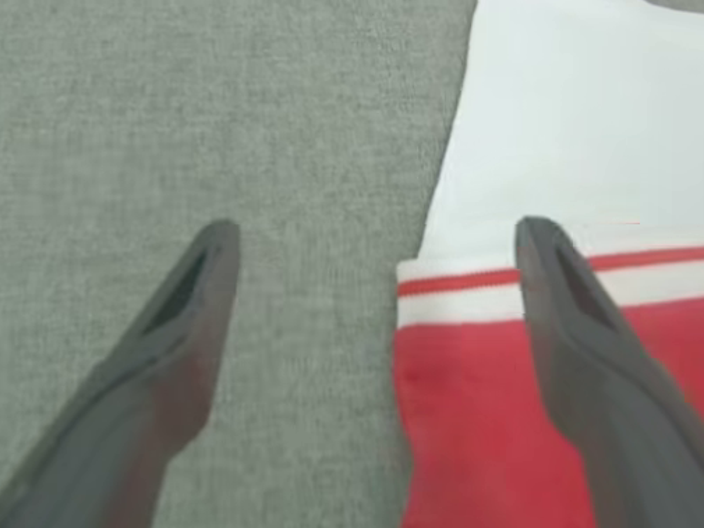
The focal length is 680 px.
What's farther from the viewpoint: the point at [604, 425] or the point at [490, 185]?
The more distant is the point at [490, 185].
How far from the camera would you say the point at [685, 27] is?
It's 20.2 cm away.
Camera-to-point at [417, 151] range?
That's 17.4 cm.
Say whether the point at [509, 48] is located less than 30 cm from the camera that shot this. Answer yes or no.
Yes.
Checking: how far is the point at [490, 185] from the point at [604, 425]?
Roughly 10.4 cm in a straight line.
